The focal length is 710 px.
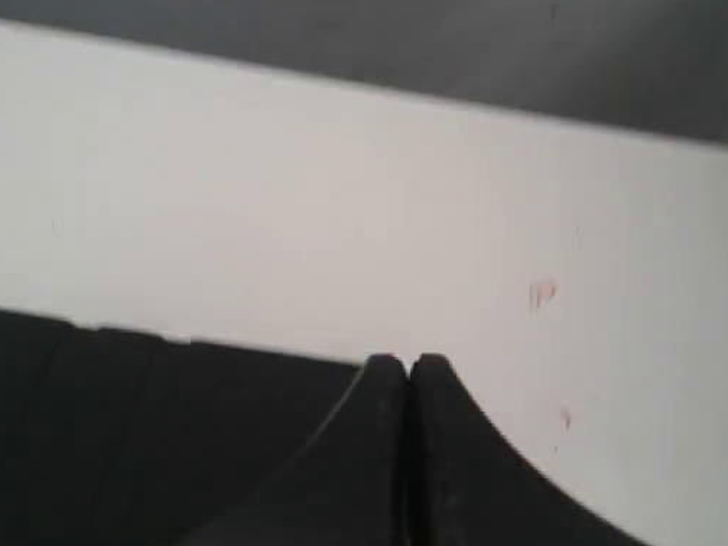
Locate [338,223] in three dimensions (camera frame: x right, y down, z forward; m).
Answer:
(-0.014, -0.029, 0.406)

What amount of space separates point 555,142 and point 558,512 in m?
0.404

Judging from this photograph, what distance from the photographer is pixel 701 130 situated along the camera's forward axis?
781mm

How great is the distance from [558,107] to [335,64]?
0.258 m

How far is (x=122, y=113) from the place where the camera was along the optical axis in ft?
1.444

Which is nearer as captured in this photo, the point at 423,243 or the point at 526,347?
the point at 526,347

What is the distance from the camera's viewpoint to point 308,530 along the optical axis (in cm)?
6.6

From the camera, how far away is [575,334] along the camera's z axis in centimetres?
37.5

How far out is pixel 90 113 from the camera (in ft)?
1.440

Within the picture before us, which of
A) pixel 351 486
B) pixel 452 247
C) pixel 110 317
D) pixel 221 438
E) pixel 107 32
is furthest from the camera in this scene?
pixel 107 32

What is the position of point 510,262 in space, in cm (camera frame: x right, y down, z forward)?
(8.3, -0.6, 39.7)

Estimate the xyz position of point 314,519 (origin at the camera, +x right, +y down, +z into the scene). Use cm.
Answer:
(-0.5, 2.3, 6.9)

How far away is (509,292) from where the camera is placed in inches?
15.22

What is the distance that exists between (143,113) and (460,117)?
19.7cm

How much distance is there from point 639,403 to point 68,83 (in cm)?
38.2

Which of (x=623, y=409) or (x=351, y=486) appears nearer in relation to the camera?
(x=351, y=486)

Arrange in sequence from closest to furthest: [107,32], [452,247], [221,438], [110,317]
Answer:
[221,438]
[110,317]
[452,247]
[107,32]

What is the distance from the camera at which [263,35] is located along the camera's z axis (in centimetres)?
79.3

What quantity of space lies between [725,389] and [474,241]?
150mm

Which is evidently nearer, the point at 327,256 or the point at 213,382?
the point at 213,382

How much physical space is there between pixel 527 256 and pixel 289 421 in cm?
16.2

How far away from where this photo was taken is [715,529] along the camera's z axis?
32.5 centimetres

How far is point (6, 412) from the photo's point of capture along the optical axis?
0.331 metres
